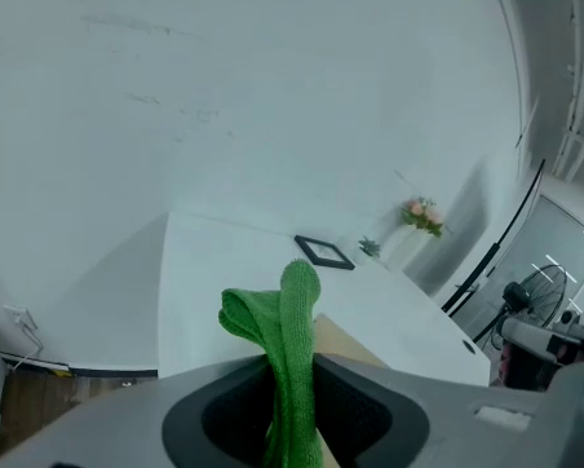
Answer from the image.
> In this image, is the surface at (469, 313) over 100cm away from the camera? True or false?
true
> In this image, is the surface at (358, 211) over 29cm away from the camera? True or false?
true
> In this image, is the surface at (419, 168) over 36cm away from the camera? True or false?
true
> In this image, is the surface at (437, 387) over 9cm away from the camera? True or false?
false
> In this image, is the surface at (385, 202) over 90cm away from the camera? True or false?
false
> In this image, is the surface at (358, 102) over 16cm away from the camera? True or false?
true
